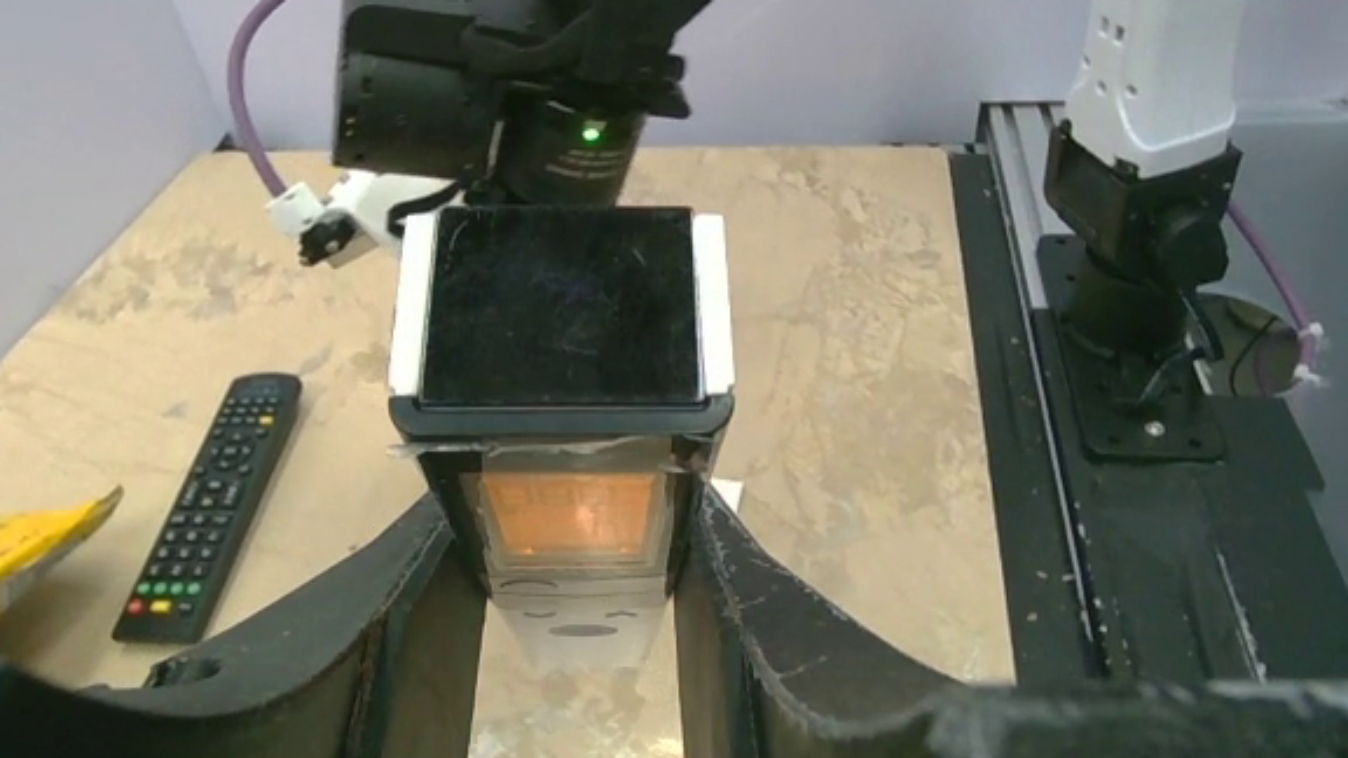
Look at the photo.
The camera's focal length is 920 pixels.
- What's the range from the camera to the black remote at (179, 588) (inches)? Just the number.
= 19.1
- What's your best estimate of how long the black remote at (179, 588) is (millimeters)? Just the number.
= 180
